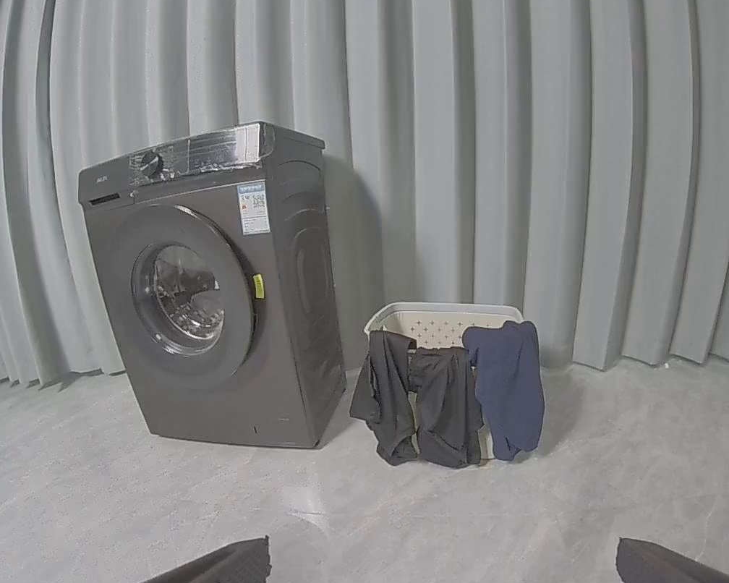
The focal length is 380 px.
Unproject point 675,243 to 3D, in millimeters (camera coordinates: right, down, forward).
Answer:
(1071, -212, 1051)

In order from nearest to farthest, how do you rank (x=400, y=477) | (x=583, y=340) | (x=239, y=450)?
1. (x=400, y=477)
2. (x=239, y=450)
3. (x=583, y=340)

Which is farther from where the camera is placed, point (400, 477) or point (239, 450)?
point (239, 450)

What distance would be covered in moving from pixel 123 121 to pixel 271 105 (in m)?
0.627

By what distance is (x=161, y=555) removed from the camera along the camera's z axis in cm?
68.4

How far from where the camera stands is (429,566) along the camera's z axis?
600 millimetres

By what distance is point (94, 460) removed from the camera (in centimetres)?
104.9

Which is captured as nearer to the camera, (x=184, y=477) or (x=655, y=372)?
(x=184, y=477)

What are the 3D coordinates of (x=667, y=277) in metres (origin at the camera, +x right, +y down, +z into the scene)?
(1.071, -0.090, 1.090)

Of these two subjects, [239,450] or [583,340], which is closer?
[239,450]

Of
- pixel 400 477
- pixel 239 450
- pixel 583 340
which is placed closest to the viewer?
pixel 400 477

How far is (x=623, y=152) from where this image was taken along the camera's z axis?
1.031 m

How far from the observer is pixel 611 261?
44.02 inches

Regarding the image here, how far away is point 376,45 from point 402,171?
0.421m

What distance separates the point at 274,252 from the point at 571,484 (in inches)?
35.19

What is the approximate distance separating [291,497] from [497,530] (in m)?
0.500

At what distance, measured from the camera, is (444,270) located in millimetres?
1254

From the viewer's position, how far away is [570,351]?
1.234m

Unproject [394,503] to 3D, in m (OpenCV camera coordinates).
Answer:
(0.057, 0.486, 0.783)

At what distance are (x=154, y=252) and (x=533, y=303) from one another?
46.79 inches

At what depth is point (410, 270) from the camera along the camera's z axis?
52.27 inches

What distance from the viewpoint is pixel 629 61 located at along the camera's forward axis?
95.3 cm

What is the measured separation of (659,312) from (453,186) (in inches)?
35.15
